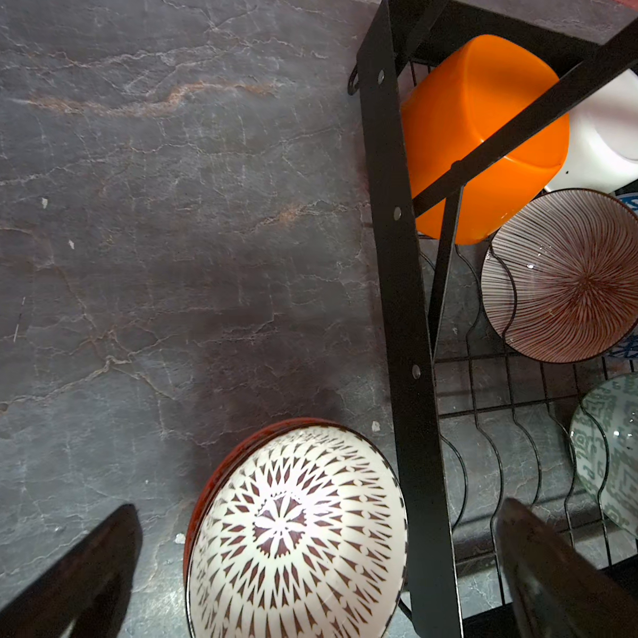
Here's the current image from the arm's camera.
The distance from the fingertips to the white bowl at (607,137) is 344mm.
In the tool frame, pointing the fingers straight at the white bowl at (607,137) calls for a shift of 227mm right and 79mm up.
